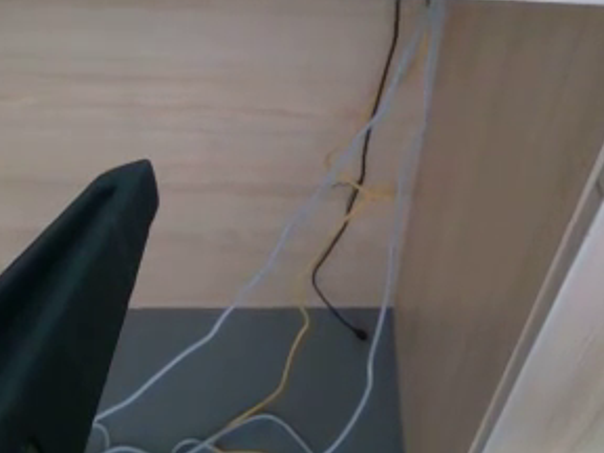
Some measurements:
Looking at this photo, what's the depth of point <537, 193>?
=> 0.505 metres
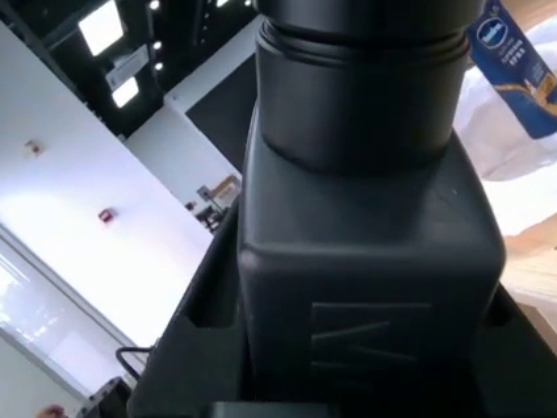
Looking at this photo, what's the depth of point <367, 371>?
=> 0.070 metres
